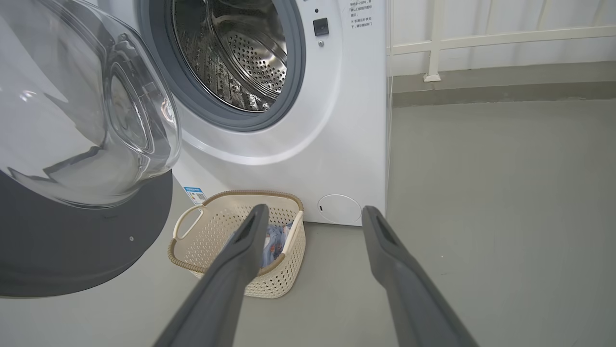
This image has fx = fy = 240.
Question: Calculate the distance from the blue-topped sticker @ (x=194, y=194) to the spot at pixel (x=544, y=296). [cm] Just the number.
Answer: 82.1

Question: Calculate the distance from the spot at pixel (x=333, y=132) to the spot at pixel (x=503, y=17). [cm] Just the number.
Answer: 98.1

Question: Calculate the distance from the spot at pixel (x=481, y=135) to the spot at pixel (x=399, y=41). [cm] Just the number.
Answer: 51.8

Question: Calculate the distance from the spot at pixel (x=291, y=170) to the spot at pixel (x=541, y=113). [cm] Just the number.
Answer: 96.9

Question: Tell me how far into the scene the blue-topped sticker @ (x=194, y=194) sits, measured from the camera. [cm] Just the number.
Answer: 69.8

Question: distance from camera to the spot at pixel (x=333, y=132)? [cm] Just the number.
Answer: 42.9

